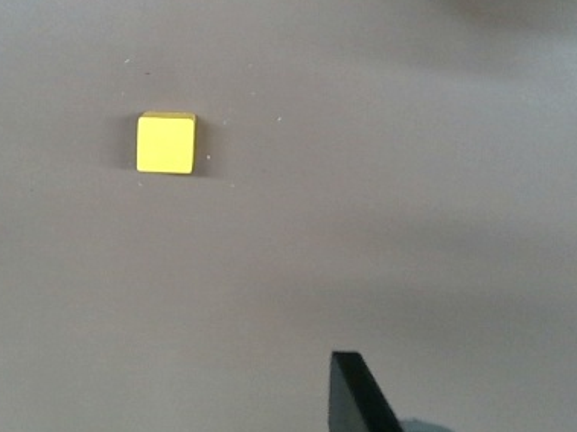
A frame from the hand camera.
How far should the fingers shift up or down, in the wrist frame, to be in line with the yellow block? Reply in plain English.
Approximately 3.3 centimetres up.
I'd like the distance from the camera to the yellow block. Reply in plain English.
Looks like 52.3 centimetres.
